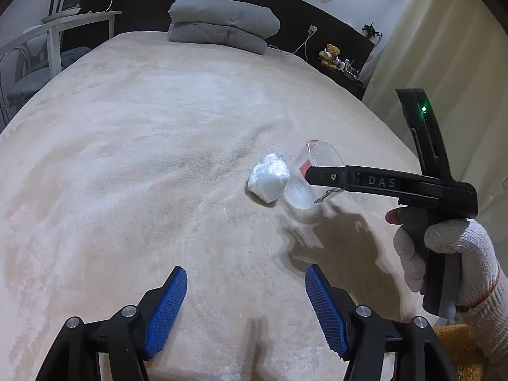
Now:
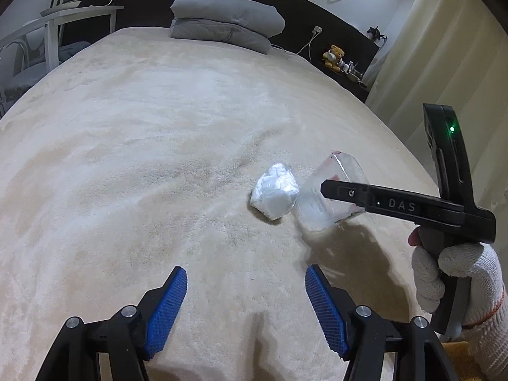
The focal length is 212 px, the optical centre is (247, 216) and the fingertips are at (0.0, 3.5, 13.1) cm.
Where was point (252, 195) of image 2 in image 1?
[248, 182]
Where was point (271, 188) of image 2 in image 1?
[265, 174]
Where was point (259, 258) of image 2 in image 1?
[256, 234]
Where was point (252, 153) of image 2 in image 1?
[249, 146]
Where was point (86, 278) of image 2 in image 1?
[104, 250]
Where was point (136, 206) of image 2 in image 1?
[147, 191]
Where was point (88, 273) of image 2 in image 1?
[106, 246]
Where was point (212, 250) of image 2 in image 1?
[214, 227]
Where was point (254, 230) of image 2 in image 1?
[251, 211]
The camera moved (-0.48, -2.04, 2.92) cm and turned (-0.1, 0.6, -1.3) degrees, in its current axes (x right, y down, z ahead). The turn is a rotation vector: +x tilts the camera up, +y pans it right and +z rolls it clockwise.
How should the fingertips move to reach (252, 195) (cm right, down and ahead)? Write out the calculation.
Same point in image 1: (248, 182)
Lens distortion: too large to triangulate
Depth by eye: about 22.7 cm
Right of the camera = (x - centre x) * depth / focal length = (252 - 247) * 22.7 / 212 = 0.5 cm
Down from the camera = (y - centre y) * depth / focal length = (195 - 216) * 22.7 / 212 = -2.2 cm
Offset = (right, down, depth) - fingertips = (0.5, -2.2, 22.7) - (0.0, 3.5, 13.1) = (0.5, -5.7, 9.6) cm
Would closing now pinch that exact spot? no
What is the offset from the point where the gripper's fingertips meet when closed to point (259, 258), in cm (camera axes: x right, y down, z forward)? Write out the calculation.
Same point in image 1: (256, 234)
Lens distortion: small
Corrected for the turn = (256, 234) rotated by (0.1, -0.6, 1.3) degrees = (253, 234)
Disparity in y = 234 - 258 = -24 px
Pixels from centre = 234 - 216 = 18 px
Depth = (focal length * move down - pixels from centre * move ahead) / disparity = (212 * (-2.04) - 18 * 2.92) / (-24) = (-432.48 - 52.56) / (-24) = -485.04 / (-24) = 20.2 cm
Right of the camera = (x - centre x) * depth / focal length = (259 - 247) * 20.2 / 212 = 1.1 cm
Down from the camera = (y - centre y) * depth / focal length = (258 - 216) * 20.2 / 212 = 4.0 cm
Offset = (right, down, depth) - fingertips = (1.1, 4.0, 20.2) - (0.0, 3.5, 13.1) = (1.1, 0.5, 7.1) cm
Would closing now pinch that exact spot? no
